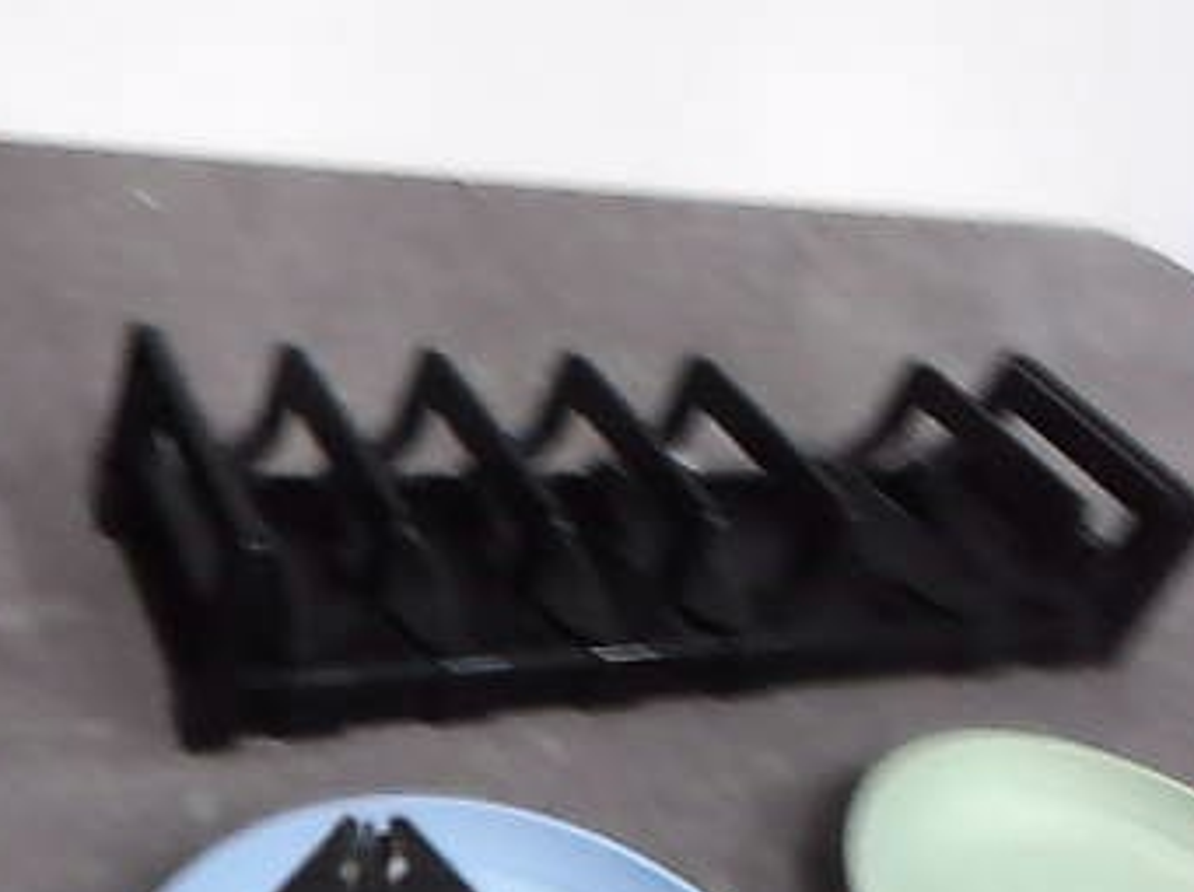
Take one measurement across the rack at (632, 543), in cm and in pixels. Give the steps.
Physical span: about 40.4 cm
Opposite edges: (108, 536), (1175, 570)
Apparent span = sqrt((1175 - 108)^2 + (570 - 536)^2) = 1068 px
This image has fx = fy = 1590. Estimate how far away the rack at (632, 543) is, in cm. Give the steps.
Depth = focal length * physical span / apparent span = 1590 * 40.4 / 1068 = 60.1 cm
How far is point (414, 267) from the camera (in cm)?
76.3
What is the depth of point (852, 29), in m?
0.897
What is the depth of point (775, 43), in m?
0.882
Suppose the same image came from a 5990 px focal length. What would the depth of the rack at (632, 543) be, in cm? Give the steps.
Depth = focal length * physical span / apparent span = 5990 * 40.4 / 1068 = 226.6 cm
